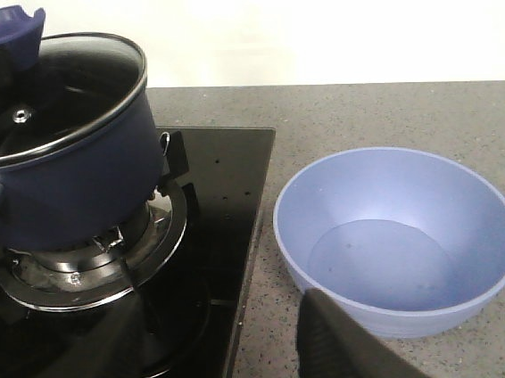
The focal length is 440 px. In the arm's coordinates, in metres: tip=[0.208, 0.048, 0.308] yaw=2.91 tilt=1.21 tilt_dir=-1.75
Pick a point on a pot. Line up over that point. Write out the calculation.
Pot: at (48, 158)
Going straight down, the gripper lands: below the picture
Error right in the picture ≈ -0.107 m
Error up in the picture ≈ 0.148 m
Picture right, in the arm's axes = (cos(yaw), sin(yaw)) = (cos(2.91), sin(2.91)) = (-0.973, 0.230)
Picture up, in the arm's axes = (-sin(yaw), cos(yaw)) = (-0.230, -0.973)
Move = error right * picture right + error up * picture up = -0.107 * (-0.973, 0.230) + 0.148 * (-0.230, -0.973) = (0.070, -0.169) m
New position = tip + move = (0.208, 0.048) + (0.070, -0.169) = (0.278, -0.121) m
Distance to move = sqrt(0.070^2 + (-0.169)^2) = 0.183 m
Lined up before the move (within 0.02 m)? 0.183 >= 0.02, so no
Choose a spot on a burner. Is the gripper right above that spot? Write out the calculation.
Burner: at (80, 276)
Going straight down, the gripper lands: below the picture
Error right in the picture ≈ -0.143 m
Error up in the picture ≈ 0.168 m
Picture right, in the arm's axes = (cos(yaw), sin(yaw)) = (cos(2.91), sin(2.91)) = (-0.973, 0.230)
Picture up, in the arm's axes = (-sin(yaw), cos(yaw)) = (-0.230, -0.973)
Move = error right * picture right + error up * picture up = -0.143 * (-0.973, 0.230) + 0.168 * (-0.230, -0.973) = (0.100, -0.196) m
New position = tip + move = (0.208, 0.048) + (0.100, -0.196) = (0.308, -0.148) m
Distance to move = sqrt(0.100^2 + (-0.196)^2) = 0.220 m
Lined up (within 0.02 m)? 0.220 >= 0.02, so no
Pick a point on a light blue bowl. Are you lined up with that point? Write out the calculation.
Light blue bowl: at (392, 229)
Going straight down, the gripper lands: below the picture
Error right in the picture ≈ 0.113 m
Error up in the picture ≈ 0.181 m
Picture right, in the arm's axes = (cos(yaw), sin(yaw)) = (cos(2.91), sin(2.91)) = (-0.973, 0.230)
Picture up, in the arm's axes = (-sin(yaw), cos(yaw)) = (-0.230, -0.973)
Move = error right * picture right + error up * picture up = 0.113 * (-0.973, 0.230) + 0.181 * (-0.230, -0.973) = (-0.152, -0.150) m
New position = tip + move = (0.208, 0.048) + (-0.152, -0.150) = (0.056, -0.102) m
Distance to move = sqrt((-0.152)^2 + (-0.150)^2) = 0.214 m
Lined up (within 0.02 m)? 0.214 >= 0.02, so no
